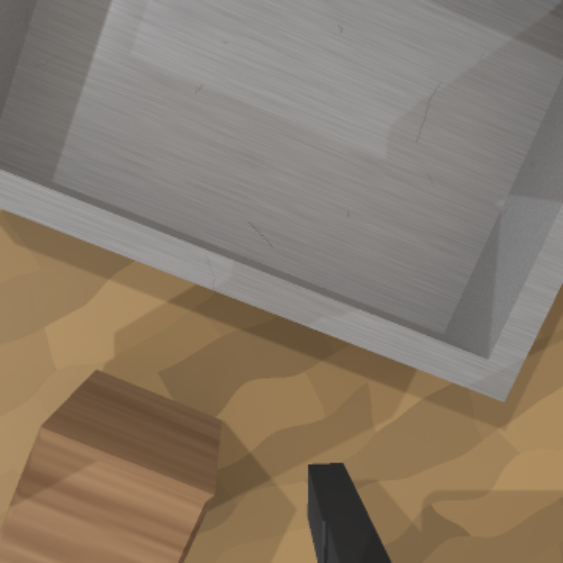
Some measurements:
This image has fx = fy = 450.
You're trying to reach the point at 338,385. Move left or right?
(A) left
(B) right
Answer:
B
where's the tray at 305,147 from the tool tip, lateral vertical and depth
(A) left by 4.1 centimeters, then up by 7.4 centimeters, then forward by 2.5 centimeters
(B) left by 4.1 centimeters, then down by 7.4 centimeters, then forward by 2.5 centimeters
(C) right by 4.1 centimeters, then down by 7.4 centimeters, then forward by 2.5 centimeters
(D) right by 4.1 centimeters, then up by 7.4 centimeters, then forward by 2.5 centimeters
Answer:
D
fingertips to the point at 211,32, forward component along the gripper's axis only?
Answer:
2.6 centimeters
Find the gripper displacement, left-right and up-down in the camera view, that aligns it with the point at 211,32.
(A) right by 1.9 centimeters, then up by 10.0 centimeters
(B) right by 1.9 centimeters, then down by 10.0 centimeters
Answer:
A
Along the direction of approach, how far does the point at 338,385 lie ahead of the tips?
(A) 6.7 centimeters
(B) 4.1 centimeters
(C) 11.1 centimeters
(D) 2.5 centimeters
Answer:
D
